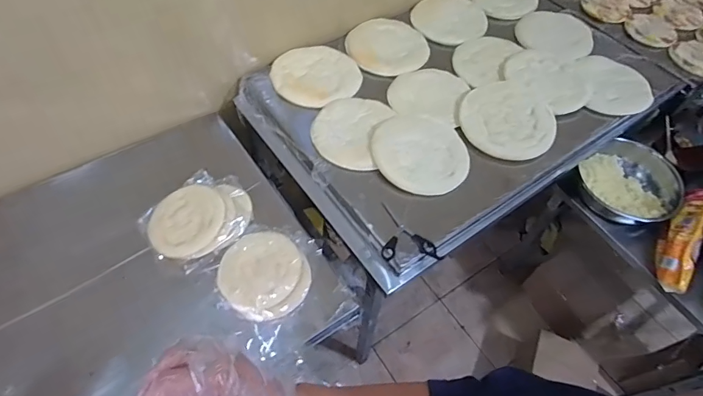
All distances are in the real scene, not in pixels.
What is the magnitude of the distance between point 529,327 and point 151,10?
4.826ft

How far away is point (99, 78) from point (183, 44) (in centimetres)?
17.8

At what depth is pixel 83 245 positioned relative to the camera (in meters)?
0.965

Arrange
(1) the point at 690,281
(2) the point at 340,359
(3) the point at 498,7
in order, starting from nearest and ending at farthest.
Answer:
1. (1) the point at 690,281
2. (3) the point at 498,7
3. (2) the point at 340,359

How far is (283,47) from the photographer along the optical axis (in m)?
1.050

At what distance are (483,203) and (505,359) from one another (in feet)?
2.666

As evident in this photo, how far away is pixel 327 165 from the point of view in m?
0.860

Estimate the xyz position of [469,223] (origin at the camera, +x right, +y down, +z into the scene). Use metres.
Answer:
(0.232, 0.051, 0.836)

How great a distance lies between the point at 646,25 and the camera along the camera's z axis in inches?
52.61

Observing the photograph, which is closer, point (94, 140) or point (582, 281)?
point (94, 140)

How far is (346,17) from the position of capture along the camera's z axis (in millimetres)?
1061

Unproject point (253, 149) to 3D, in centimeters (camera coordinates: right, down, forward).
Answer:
(-26.0, -12.8, 112.2)

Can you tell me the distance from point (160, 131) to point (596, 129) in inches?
40.67

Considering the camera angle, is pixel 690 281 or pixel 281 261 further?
pixel 690 281

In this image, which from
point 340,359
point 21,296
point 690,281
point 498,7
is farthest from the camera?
point 340,359

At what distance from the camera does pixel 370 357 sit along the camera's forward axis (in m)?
1.425

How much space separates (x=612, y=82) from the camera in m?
1.054

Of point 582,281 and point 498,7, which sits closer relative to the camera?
point 498,7

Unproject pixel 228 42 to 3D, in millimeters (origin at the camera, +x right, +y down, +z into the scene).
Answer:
(-278, -351, 963)

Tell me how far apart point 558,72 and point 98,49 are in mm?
1033

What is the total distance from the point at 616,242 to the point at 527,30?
1.997ft

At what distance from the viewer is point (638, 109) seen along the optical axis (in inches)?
40.96

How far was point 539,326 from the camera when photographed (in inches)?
59.77
